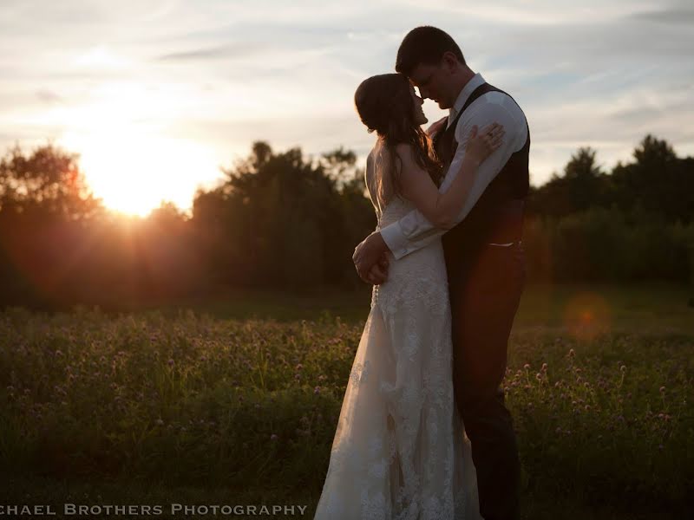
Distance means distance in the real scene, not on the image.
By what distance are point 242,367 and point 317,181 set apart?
4781 centimetres

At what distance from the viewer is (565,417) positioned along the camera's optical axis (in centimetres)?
587

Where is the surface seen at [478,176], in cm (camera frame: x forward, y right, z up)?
(418, 69, 44)

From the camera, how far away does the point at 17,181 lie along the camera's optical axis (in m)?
36.1

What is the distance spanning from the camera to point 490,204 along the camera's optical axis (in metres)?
4.29

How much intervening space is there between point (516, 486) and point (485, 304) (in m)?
0.98

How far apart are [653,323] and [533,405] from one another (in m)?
16.5

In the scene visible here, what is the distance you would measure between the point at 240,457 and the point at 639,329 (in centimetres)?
1033

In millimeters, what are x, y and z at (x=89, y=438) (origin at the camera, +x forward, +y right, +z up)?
(5927, -1891, -1311)

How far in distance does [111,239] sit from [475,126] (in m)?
33.6

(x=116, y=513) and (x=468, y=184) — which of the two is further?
(x=116, y=513)

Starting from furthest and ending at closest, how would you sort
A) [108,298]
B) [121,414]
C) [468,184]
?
[108,298]
[121,414]
[468,184]

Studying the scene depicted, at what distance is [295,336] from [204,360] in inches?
57.2

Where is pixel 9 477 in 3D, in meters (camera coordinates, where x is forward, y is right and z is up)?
(5.71, -2.38, -1.54)

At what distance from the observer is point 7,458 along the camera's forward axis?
5891mm

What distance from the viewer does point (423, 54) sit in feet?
14.7

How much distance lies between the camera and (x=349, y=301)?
38251 mm

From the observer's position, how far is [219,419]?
19.8ft

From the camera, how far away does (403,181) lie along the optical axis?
426cm

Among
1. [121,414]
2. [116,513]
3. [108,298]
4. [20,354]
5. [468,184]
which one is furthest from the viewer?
[108,298]

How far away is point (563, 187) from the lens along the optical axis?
2338 inches

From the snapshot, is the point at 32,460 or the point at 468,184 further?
the point at 32,460

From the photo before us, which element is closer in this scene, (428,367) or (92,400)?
(428,367)
